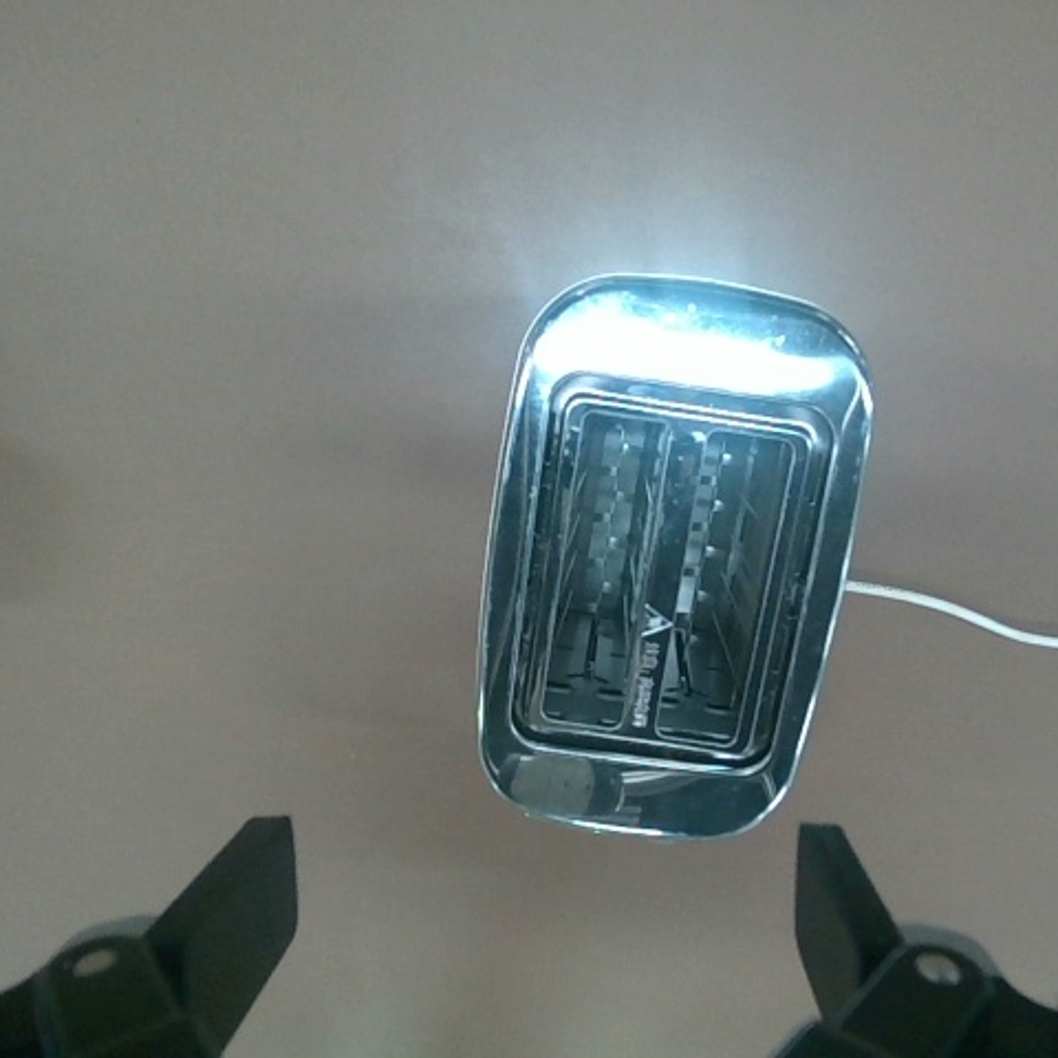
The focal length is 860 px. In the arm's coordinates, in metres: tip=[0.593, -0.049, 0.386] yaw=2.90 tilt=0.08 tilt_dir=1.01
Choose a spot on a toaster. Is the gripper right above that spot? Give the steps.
Toaster: pixel (671, 583)
Where the gripper would land: (598, 536)
Offset right in the picture ≈ 0.034 m
Offset up in the picture ≈ -0.003 m
Picture right, in the arm's axes = (cos(yaw), sin(yaw)) = (cos(2.90), sin(2.90)) = (-0.971, 0.239)
Picture up, in the arm's axes = (-sin(yaw), cos(yaw)) = (-0.239, -0.971)
Move = offset right × picture right + offset up × picture up = 0.034 × (-0.971, 0.239) + (-0.003) × (-0.239, -0.971) = (-0.032, 0.011) m
Target = tip + move = (0.593, -0.049) + (-0.032, 0.011) = (0.561, -0.038) m
Distance to move = √((-0.032)² + 0.011²) = 0.034 m
Lined up (within 0.02 m)? 0.034 ≥ 0.02, so no
